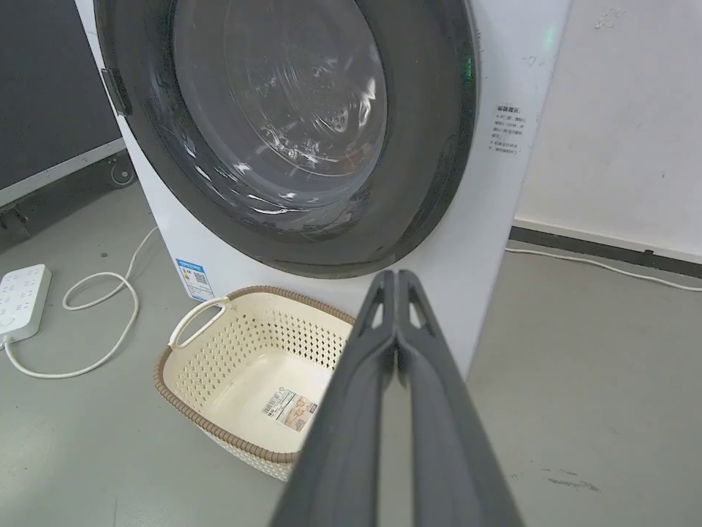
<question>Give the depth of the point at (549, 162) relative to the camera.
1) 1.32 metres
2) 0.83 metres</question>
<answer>2) 0.83 metres</answer>
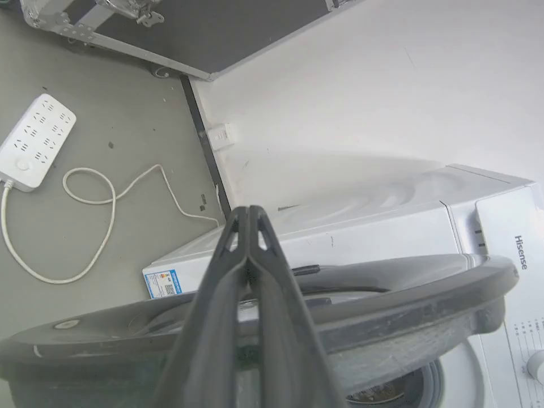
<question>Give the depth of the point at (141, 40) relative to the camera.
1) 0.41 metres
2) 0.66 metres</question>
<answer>2) 0.66 metres</answer>
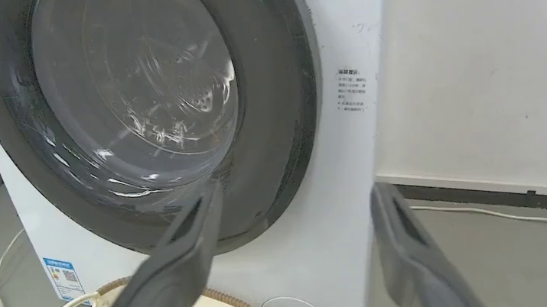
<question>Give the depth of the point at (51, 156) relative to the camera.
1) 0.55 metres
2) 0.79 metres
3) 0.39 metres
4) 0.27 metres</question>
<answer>1) 0.55 metres</answer>
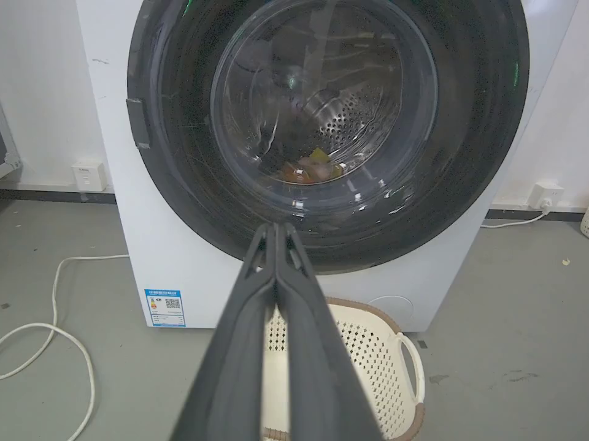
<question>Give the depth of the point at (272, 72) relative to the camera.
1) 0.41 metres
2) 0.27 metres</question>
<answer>1) 0.41 metres</answer>
